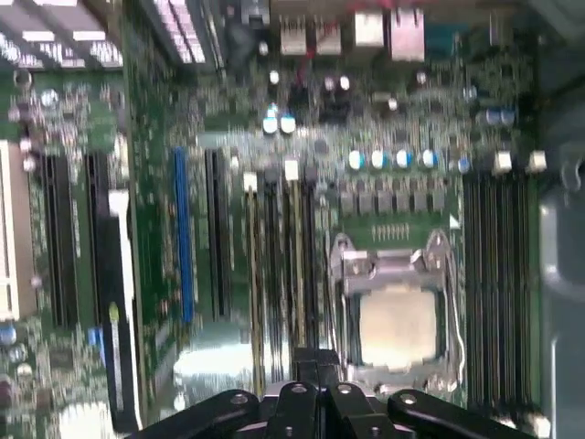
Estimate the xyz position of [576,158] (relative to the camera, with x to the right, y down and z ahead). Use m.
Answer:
(0.150, -0.035, 0.188)

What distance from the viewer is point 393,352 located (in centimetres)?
20.0

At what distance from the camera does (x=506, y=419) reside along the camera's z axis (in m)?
0.200

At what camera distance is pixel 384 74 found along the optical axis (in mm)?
196

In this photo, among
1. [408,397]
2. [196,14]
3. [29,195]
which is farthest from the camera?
[29,195]

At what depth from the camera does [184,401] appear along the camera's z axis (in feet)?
0.649

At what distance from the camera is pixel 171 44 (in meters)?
0.160

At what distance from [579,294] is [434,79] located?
0.141 metres

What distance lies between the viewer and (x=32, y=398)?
0.625ft

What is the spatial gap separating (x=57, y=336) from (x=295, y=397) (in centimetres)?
15.0

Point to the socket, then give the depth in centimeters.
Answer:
[398,320], 19.9 centimeters

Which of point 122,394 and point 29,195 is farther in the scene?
point 29,195

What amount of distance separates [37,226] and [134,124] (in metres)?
0.106

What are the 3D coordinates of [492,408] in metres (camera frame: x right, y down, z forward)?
(0.116, 0.106, 0.206)

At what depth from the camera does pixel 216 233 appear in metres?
0.195

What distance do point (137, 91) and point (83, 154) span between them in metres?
0.080

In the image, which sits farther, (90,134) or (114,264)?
(90,134)

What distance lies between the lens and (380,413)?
0.322 ft
